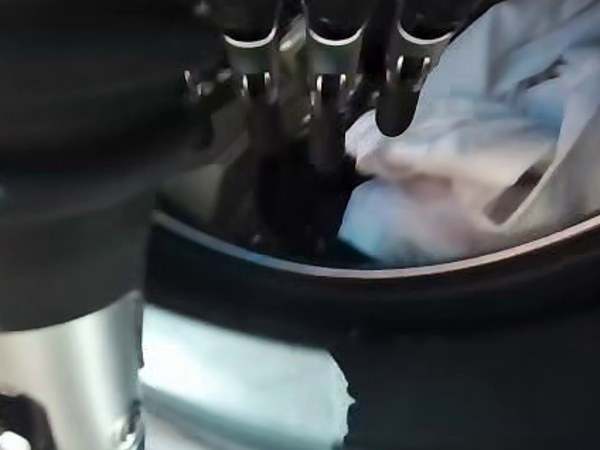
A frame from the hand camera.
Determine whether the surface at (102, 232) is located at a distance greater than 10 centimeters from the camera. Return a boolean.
False

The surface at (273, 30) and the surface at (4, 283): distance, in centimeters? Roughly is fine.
distance from the surface at (273, 30) to the surface at (4, 283) is roughly 10 centimeters

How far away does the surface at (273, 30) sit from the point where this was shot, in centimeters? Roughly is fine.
The z-distance from the camera to the surface at (273, 30) is 13 centimeters.

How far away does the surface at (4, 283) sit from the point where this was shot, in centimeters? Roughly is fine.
The surface at (4, 283) is at a depth of 6 centimeters.

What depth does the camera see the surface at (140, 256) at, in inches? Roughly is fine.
Measured from the camera, the surface at (140, 256) is 3 inches away.

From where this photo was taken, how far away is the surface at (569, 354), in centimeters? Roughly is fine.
The surface at (569, 354) sits 15 centimeters from the camera.

